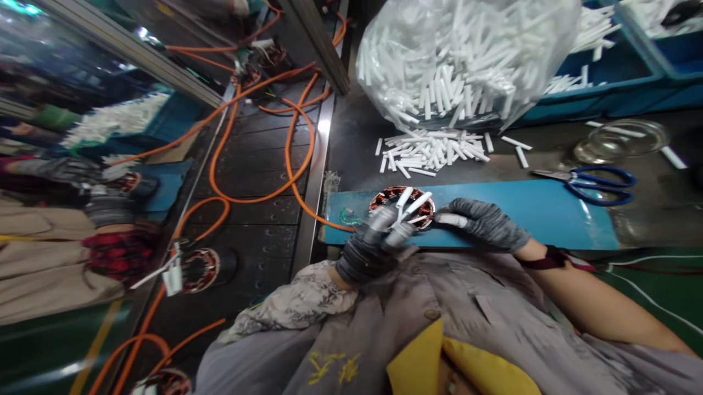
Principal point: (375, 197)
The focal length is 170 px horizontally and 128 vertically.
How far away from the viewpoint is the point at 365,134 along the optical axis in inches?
17.73

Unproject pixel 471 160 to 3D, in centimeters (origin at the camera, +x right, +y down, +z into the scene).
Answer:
(20.2, -10.5, 36.3)

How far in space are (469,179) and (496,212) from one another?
13.1 cm

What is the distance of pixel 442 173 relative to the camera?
0.368 m

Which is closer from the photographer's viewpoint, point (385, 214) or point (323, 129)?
point (385, 214)

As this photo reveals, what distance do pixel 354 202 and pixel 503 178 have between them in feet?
1.027

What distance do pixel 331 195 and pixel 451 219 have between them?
0.274m

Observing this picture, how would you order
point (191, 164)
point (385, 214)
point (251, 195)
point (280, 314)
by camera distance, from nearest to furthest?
point (385, 214), point (280, 314), point (251, 195), point (191, 164)

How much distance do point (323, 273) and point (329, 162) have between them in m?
0.346

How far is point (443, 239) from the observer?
1.102 feet

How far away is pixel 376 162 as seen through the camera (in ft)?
1.354

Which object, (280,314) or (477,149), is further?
(477,149)

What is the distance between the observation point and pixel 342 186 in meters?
0.415

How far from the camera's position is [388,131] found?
0.433 metres

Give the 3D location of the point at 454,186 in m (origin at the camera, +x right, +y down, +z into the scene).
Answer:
(0.163, -0.031, 0.354)

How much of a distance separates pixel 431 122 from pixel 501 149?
0.167 meters

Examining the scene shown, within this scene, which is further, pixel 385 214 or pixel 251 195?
pixel 251 195

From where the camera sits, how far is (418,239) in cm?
34.1

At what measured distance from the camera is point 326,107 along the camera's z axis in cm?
52.6

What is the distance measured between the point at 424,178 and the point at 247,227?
48.3cm

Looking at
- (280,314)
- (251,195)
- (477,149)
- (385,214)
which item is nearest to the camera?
(385,214)

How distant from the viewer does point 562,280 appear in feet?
0.743

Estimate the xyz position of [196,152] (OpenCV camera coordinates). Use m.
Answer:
(-0.650, -0.221, 0.622)
